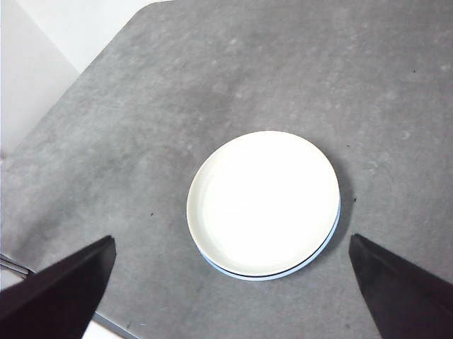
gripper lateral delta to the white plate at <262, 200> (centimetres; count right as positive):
4.2
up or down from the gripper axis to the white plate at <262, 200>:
down
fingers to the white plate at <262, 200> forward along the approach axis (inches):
11.3
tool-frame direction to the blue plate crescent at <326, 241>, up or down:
down
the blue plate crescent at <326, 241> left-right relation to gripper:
right
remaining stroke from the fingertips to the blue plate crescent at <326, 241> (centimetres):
20.5
